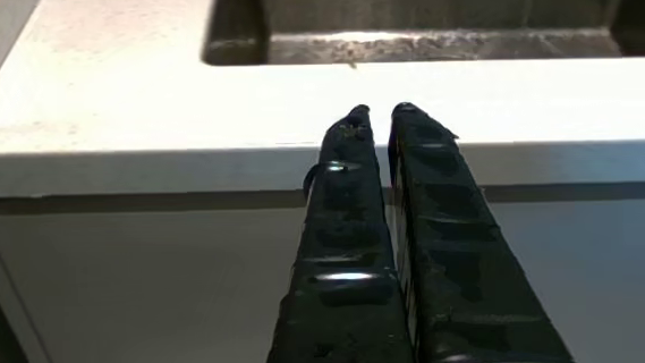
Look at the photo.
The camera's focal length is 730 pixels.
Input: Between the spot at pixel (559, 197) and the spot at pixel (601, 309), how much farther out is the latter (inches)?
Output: From the camera, the spot at pixel (601, 309) is more distant than the spot at pixel (559, 197) by 3.7 in.
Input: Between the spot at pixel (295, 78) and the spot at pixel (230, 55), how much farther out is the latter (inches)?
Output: From the camera, the spot at pixel (230, 55) is more distant than the spot at pixel (295, 78) by 6.0 in.
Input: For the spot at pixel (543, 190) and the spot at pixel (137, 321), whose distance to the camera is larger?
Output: Seen from the camera, of the spot at pixel (543, 190) and the spot at pixel (137, 321) the further one is the spot at pixel (137, 321).
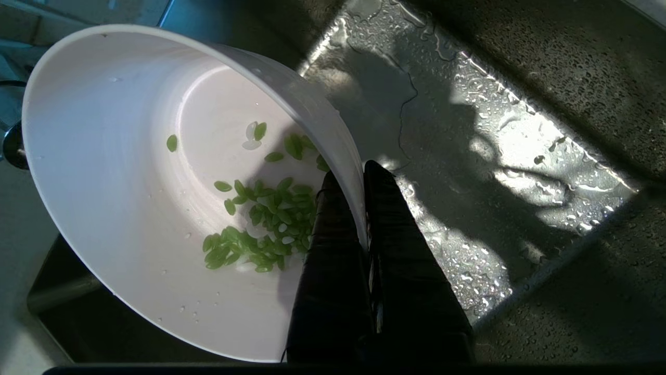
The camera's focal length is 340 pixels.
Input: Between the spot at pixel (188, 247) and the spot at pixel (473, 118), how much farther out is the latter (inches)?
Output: From the camera, the spot at pixel (473, 118) is more distant than the spot at pixel (188, 247) by 8.0 in.
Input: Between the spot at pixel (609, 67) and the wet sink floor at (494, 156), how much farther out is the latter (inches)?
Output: From the camera, the wet sink floor at (494, 156) is more distant than the spot at pixel (609, 67) by 6.1 in.
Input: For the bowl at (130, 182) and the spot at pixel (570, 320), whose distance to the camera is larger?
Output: Seen from the camera, of the bowl at (130, 182) and the spot at pixel (570, 320) the further one is the spot at pixel (570, 320).
